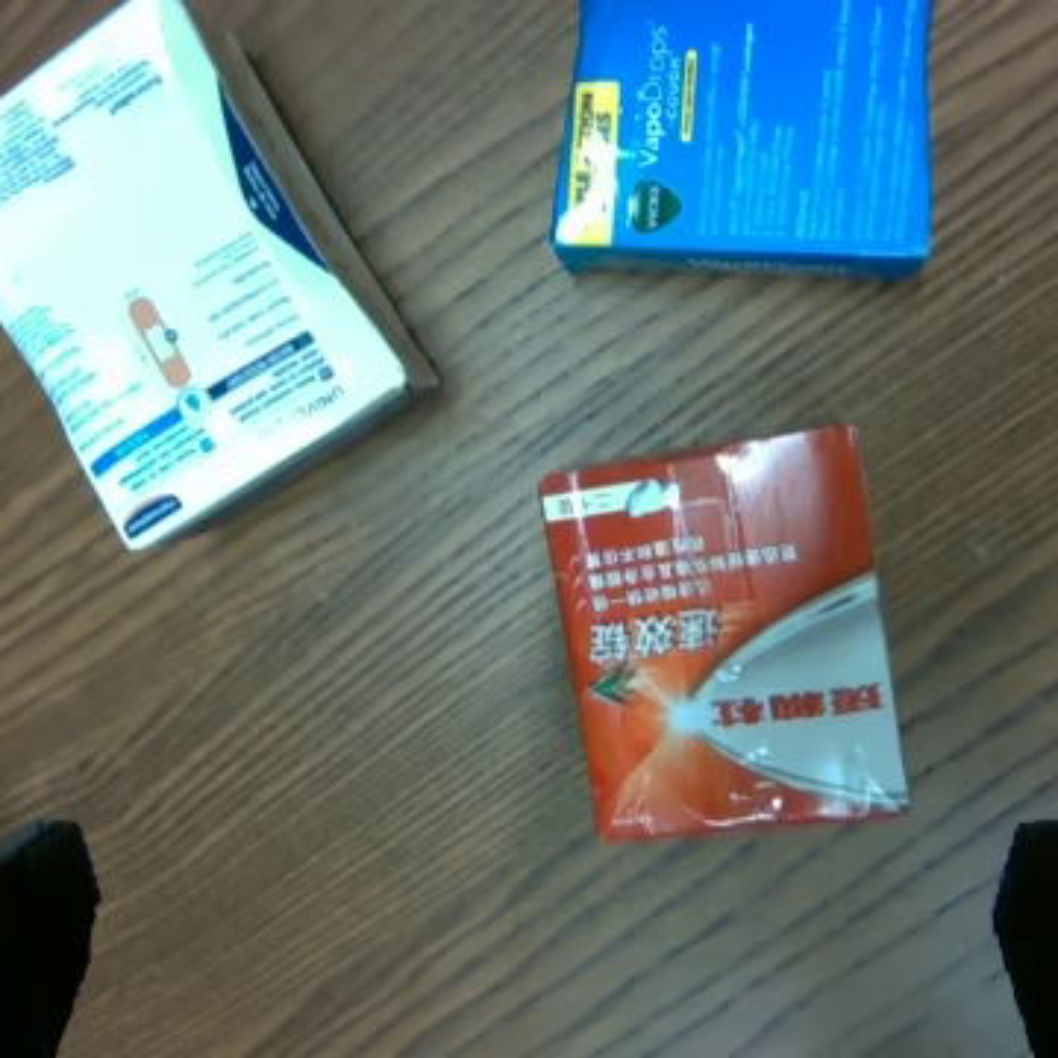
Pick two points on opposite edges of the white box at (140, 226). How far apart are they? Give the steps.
Physical size: about 11.2 cm
Edges: (42, 64), (290, 474)
Apparent size = sqrt((290 - 42)^2 + (474 - 64)^2) = 479 px
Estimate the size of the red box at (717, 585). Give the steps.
Physical size: about 8.6 cm
Edges: (696, 454), (757, 828)
Apparent size = sqrt((757 - 696)^2 + (828 - 454)^2) = 379 px
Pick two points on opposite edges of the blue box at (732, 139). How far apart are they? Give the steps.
Physical size: about 7.8 cm
Edges: (562, 139), (930, 139)
Apparent size = 930 - 562 = 368 px
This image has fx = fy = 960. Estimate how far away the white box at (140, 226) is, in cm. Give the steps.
Depth = focal length * physical size / apparent size = 960 * 11.2 / 479 = 22.4 cm
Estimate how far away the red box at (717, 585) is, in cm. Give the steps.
Depth = focal length * physical size / apparent size = 960 * 8.6 / 379 = 21.8 cm
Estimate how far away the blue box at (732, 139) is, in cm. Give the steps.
Depth = focal length * physical size / apparent size = 960 * 7.8 / 368 = 20.3 cm
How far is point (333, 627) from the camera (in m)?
0.26
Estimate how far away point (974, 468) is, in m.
0.23
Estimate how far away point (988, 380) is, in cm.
22.8
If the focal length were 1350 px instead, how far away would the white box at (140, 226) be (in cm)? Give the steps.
Depth = focal length * physical size / apparent size = 1350 * 11.2 / 479 = 31.6 cm
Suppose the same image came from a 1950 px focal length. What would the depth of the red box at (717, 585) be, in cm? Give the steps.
Depth = focal length * physical size / apparent size = 1950 * 8.6 / 379 = 44.2 cm
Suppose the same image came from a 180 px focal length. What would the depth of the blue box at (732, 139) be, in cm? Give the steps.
Depth = focal length * physical size / apparent size = 180 * 7.8 / 368 = 3.8 cm
